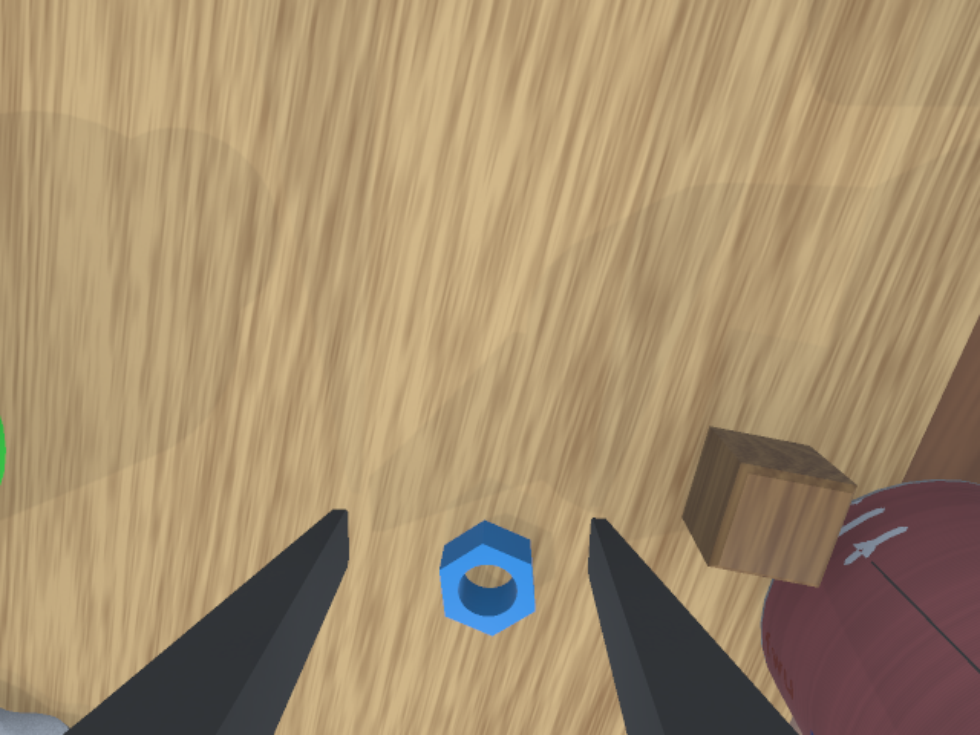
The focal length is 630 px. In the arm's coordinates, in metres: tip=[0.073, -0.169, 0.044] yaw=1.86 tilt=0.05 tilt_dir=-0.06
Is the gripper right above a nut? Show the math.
Nut: at (480, 599)
Spot straight below the gripper: (471, 517)
Gap right in the picture ~ 0.002 m
Gap up in the picture ~ -0.017 m
Picture right, in the arm's axes = (cos(yaw), sin(yaw)) = (cos(1.86), sin(1.86)) = (-0.285, 0.958)
Picture up, in the arm's axes = (-sin(yaw), cos(yaw)) = (-0.958, -0.285)
Move = gap right * picture right + gap up * picture up = 0.002 * (-0.285, 0.958) + (-0.017) * (-0.958, -0.285) = (0.016, 0.007) m
New position = tip + move = (0.073, -0.169) + (0.016, 0.007) = (0.089, -0.162) m
Distance to move = sqrt(0.016**2 + 0.007**2) = 0.017 m
Lined up (within 0.02 m)? 0.017 < 0.02, so yes
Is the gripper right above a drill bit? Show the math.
Drill bit: at (29, 723)
Spot straight below the gripper: (471, 517)
Gap right in the picture ~ -0.106 m
Gap up in the picture ~ -0.058 m
Picture right, in the arm's axes = (cos(yaw), sin(yaw)) = (cos(1.86), sin(1.86)) = (-0.285, 0.958)
Picture up, in the arm's axes = (-sin(yaw), cos(yaw)) = (-0.958, -0.285)
Move = gap right * picture right + gap up * picture up = -0.106 * (-0.285, 0.958) + (-0.058) * (-0.958, -0.285) = (0.086, -0.085) m
New position = tip + move = (0.073, -0.169) + (0.086, -0.085) = (0.159, -0.254) m
Distance to move = sqrt(0.086**2 + (-0.085)**2) = 0.121 m
Lined up (within 0.02 m)? 0.121 >= 0.02, so no
